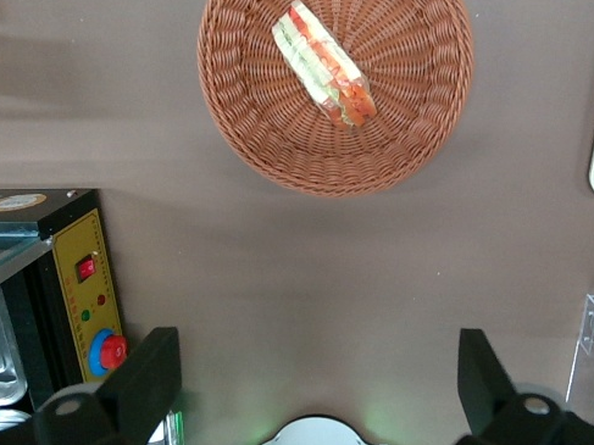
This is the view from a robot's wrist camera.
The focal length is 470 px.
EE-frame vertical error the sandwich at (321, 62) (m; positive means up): 0.119
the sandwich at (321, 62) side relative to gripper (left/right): left
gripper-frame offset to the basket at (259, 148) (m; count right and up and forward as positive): -0.099, 0.030, 0.391
